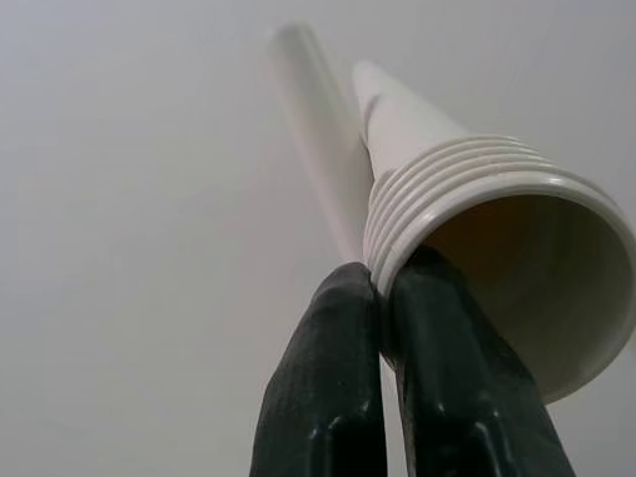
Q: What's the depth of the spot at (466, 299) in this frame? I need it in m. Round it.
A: About 0.07 metres.
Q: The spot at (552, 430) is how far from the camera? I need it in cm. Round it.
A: About 6 centimetres.
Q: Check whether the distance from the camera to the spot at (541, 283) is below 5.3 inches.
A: Yes.
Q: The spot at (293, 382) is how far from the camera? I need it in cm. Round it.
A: About 7 centimetres.
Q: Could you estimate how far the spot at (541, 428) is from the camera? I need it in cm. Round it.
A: About 6 centimetres.
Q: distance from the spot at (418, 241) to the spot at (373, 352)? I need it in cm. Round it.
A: About 2 centimetres.
